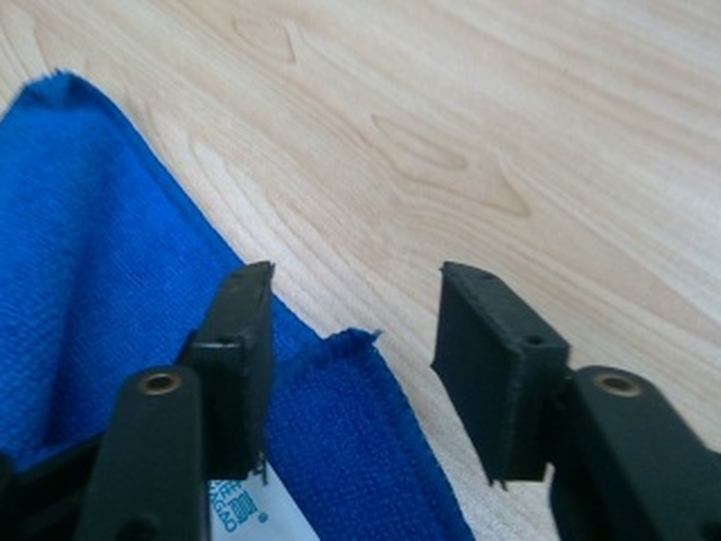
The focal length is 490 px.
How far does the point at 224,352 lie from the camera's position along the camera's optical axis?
0.225ft

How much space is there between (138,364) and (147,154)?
7.2cm

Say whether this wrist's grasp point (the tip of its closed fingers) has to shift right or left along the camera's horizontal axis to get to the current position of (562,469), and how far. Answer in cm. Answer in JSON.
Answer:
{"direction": "right", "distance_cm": 3.0}

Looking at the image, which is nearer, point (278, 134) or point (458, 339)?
point (458, 339)

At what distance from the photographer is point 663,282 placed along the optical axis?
6.16 inches

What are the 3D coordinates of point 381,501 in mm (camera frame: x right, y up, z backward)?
(4, -49, -105)

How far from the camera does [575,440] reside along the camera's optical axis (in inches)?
2.60

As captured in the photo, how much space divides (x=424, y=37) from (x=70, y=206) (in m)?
0.14

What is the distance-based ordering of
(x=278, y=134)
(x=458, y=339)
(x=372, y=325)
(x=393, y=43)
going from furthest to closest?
(x=393, y=43), (x=278, y=134), (x=372, y=325), (x=458, y=339)

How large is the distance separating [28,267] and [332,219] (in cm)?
8.4

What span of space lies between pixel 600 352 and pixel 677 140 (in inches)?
3.54

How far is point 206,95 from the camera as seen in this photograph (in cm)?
16.7

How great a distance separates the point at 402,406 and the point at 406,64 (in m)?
0.12

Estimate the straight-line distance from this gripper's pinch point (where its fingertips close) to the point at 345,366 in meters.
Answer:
0.03

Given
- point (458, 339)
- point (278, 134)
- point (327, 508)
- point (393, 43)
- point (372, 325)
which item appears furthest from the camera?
point (393, 43)

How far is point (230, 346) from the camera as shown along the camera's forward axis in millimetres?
69

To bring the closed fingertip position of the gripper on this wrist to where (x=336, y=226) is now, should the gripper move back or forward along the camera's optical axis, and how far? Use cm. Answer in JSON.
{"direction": "forward", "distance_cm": 3.8}

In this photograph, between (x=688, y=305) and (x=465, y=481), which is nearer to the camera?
(x=465, y=481)

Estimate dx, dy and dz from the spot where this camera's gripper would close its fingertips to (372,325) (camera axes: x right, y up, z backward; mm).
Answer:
(5, -9, -26)

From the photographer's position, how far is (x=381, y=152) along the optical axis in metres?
0.17

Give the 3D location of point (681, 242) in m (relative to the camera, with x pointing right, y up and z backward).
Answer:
(0.101, 0.009, -0.164)

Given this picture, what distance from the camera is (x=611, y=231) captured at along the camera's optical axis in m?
0.16

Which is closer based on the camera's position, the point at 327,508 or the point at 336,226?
the point at 327,508

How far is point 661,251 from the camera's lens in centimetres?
16.1

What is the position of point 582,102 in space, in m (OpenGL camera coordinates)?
(0.080, 0.061, -0.185)

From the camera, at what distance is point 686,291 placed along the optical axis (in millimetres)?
156

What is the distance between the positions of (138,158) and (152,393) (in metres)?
0.11
